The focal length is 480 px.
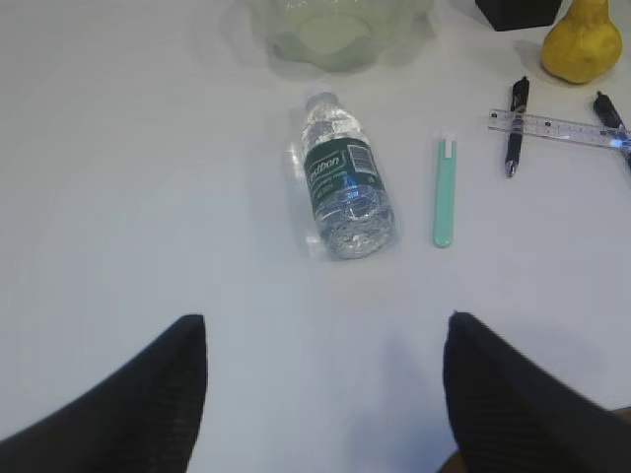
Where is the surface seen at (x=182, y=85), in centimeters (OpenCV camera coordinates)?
(-14.5, -14.9, 53.3)

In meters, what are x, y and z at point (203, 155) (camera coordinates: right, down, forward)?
(-0.108, -0.063, 0.466)

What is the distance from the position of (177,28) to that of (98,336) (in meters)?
0.405

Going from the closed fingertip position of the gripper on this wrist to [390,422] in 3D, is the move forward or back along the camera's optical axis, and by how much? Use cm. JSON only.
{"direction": "forward", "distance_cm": 19.5}

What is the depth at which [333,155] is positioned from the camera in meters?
0.385

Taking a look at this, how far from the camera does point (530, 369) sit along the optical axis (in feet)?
0.299

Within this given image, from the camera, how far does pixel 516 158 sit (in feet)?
1.452

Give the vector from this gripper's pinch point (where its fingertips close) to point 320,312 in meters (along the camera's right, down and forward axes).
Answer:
(0.002, 0.037, 0.242)

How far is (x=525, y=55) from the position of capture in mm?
550

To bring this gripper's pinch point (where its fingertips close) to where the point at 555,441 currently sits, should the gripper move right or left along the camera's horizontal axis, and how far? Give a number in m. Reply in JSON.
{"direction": "right", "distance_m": 0.031}

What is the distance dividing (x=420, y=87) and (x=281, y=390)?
1.145 ft

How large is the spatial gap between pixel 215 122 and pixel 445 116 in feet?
0.765

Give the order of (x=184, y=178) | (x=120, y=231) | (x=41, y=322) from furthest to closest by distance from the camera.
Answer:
(x=184, y=178), (x=120, y=231), (x=41, y=322)

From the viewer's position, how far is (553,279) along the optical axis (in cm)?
37.6

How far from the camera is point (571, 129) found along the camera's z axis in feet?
1.528

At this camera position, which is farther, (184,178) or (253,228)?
(184,178)

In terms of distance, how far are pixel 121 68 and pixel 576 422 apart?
581mm

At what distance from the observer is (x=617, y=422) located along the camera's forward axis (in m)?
0.074

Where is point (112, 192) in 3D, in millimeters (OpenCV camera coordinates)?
(-183, -26, 440)

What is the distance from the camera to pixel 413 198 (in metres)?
0.428

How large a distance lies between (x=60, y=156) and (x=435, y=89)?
0.384 meters

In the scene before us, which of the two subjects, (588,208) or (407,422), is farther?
(588,208)

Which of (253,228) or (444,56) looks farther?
(444,56)

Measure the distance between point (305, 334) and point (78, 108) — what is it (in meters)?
0.351

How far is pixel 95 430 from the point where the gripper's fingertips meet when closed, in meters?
0.061

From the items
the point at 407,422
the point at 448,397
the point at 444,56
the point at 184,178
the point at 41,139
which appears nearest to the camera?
the point at 448,397

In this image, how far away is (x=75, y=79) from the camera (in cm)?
54.3
